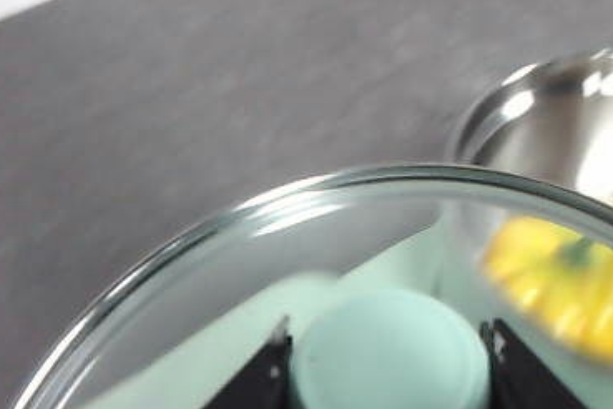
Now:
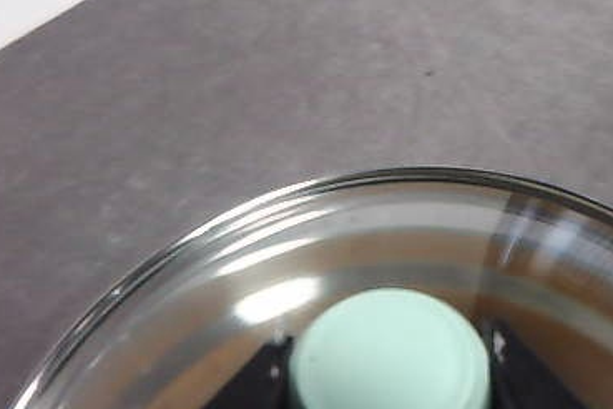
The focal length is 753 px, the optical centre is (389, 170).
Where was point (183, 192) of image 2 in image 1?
[454, 31]
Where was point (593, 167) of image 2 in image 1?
out of view
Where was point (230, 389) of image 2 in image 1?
on the gripper
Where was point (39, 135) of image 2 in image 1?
out of view
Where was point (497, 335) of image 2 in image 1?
on the gripper
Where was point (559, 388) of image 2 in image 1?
on the gripper
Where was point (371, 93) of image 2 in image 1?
out of view
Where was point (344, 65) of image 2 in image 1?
out of view
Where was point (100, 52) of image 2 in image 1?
out of view
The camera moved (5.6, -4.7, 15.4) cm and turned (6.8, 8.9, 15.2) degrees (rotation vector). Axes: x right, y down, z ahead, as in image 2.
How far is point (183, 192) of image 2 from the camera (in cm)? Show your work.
Match in image 1: (454, 31)
Lens distortion: small
Without the rotation = (454, 31) rotated by (-6.8, -8.9, -15.2) degrees = (311, 124)
Shift in x = 311 - 183 = 128 px
Pixels from centre = 311 - 389 = -78 px
Depth = (focal length * move right - pixels from centre * move ahead) / shift = (753 * 5.6 - (-78) * 15.4) / 128 = (4216.8 - (-1201.2)) / 128 = 5418 / 128 = 42.3 cm
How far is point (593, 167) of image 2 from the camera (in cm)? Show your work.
Match in image 1: out of view, so can't triangulate
Depth by eye ≈ 41.4 cm
